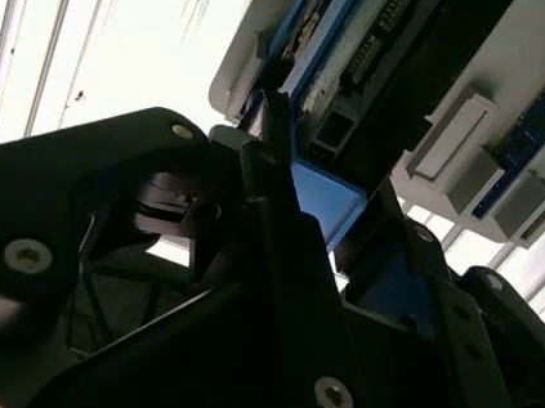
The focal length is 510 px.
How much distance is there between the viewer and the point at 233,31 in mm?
256

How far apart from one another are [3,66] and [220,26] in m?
0.117

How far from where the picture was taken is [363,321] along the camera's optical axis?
89 millimetres

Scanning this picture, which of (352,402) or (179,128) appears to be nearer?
(352,402)

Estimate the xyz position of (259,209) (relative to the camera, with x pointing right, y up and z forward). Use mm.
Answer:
(-2, -1, 93)

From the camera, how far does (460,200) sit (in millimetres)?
285

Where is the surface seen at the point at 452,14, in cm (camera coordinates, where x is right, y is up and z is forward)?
(3.6, 3.7, 9.8)

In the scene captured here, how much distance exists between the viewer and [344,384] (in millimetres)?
67

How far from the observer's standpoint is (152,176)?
0.338ft

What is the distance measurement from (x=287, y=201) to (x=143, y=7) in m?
0.190

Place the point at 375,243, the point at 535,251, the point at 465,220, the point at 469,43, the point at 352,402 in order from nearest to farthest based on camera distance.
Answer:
1. the point at 352,402
2. the point at 469,43
3. the point at 375,243
4. the point at 465,220
5. the point at 535,251

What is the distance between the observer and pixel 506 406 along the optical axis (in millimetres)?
77

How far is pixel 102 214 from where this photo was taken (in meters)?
0.096

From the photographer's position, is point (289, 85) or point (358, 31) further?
point (289, 85)

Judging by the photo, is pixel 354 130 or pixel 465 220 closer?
pixel 354 130

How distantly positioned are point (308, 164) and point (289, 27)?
4.42 inches

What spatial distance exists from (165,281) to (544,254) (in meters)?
1.153

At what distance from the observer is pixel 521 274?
34.2 centimetres

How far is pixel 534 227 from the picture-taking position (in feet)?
0.939

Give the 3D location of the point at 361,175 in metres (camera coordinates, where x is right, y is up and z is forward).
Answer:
(0.021, 0.007, 0.118)

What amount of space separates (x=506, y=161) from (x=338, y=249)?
0.177m

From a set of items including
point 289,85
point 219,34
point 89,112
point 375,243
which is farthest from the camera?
point 89,112

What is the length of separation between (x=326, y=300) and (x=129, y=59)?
0.221 m
